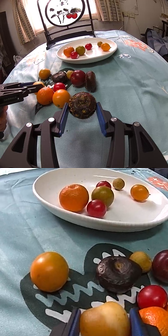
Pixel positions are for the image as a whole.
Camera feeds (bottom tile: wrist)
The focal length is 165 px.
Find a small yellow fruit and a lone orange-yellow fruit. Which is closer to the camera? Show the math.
Small yellow fruit: pixel (141, 261), depth ~ 18.5 cm
Lone orange-yellow fruit: pixel (49, 271), depth ~ 14.3 cm
Comparison: 14.3 < 18.5
Answer: lone orange-yellow fruit
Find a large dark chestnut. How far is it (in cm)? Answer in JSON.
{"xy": [118, 274], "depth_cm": 16.4}
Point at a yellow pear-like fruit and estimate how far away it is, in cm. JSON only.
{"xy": [105, 326], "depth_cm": 11.0}
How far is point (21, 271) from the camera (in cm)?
16.5
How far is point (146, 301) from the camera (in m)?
0.15
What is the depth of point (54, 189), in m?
0.28
